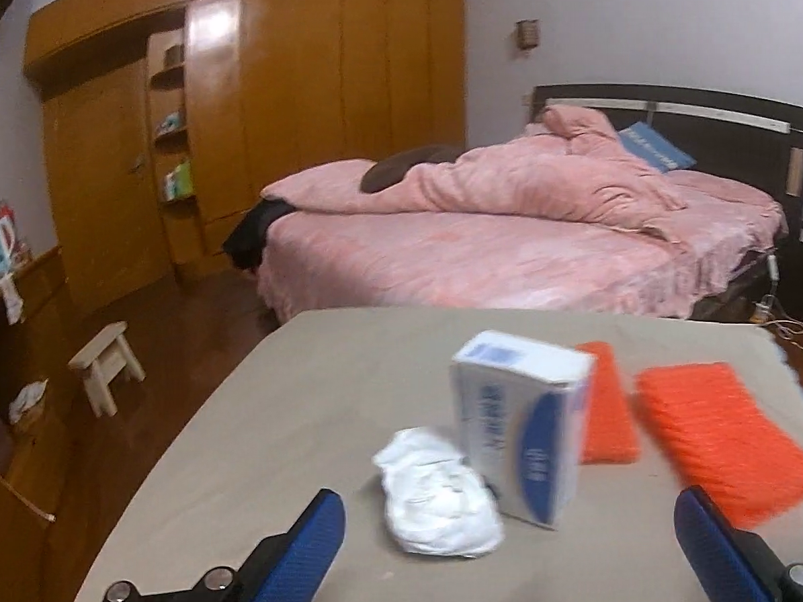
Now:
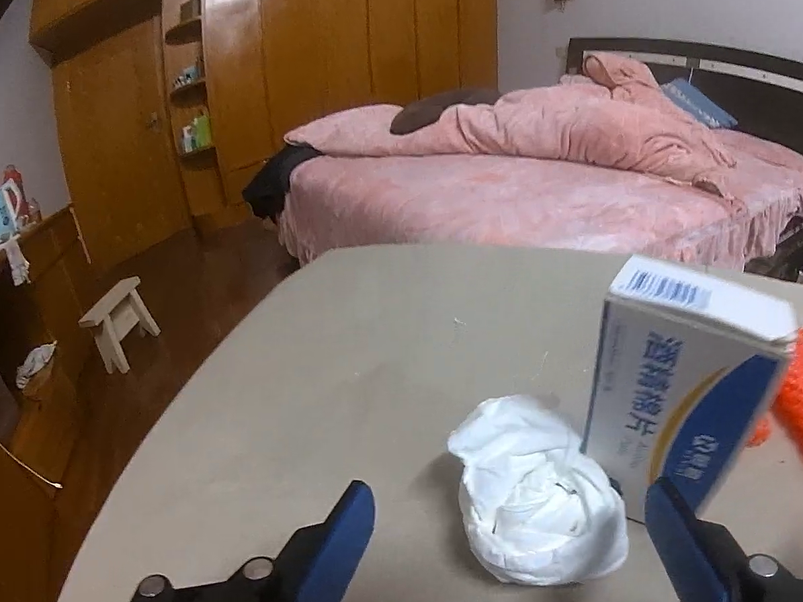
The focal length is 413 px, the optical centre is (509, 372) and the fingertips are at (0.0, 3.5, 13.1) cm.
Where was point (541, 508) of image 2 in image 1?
[432, 500]
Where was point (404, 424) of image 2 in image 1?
[354, 451]
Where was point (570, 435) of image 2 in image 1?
[455, 452]
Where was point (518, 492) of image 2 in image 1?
[418, 490]
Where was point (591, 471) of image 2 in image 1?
[470, 477]
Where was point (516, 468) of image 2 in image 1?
[417, 474]
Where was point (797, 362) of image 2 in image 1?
[672, 394]
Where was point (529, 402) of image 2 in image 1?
[429, 430]
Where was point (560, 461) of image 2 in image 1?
[447, 470]
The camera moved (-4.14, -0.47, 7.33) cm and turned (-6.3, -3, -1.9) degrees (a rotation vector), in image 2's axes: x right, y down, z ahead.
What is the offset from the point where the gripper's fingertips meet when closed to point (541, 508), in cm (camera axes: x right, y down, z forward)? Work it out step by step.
Same point in image 1: (432, 500)
Lens distortion: too large to triangulate
Estimated depth ≈ 13.7 cm
Right of the camera ≈ 1.1 cm
Down from the camera ≈ 4.7 cm
From the fingertips = (right, down, depth) − fingertips = (1.1, 4.7, 13.7) − (0.0, 3.5, 13.1) = (1.1, 1.2, 0.6) cm
Between the fingers? maybe
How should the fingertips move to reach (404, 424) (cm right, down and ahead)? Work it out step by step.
Same point in image 1: (354, 451)
Lens distortion: too large to triangulate
Estimated depth ≈ 21.2 cm
Right of the camera = (x − centre x) × depth ÷ focal length = (404 − 509) × 21.2 ÷ 413 = -5.4 cm
Down from the camera = (y − centre y) × depth ÷ focal length = (424 − 372) × 21.2 ÷ 413 = 2.7 cm
From the fingertips = (right, down, depth) − fingertips = (-5.4, 2.7, 21.2) − (0.0, 3.5, 13.1) = (-5.4, -0.8, 8.1) cm
Between the fingers? no
